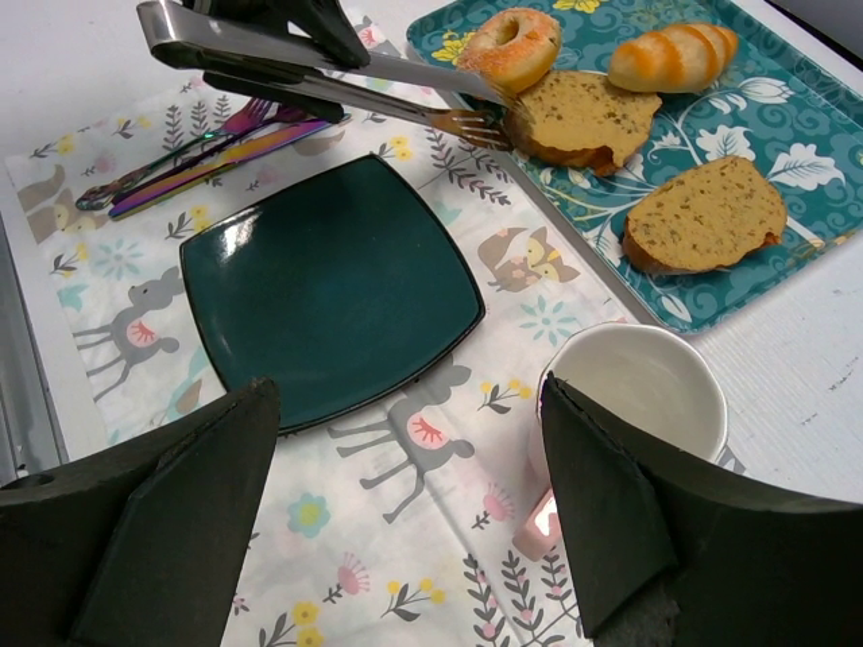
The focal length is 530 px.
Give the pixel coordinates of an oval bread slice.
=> <704, 216>
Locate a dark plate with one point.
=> <331, 283>
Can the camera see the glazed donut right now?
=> Yes
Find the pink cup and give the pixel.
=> <633, 391>
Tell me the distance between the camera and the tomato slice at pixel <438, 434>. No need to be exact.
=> Not visible
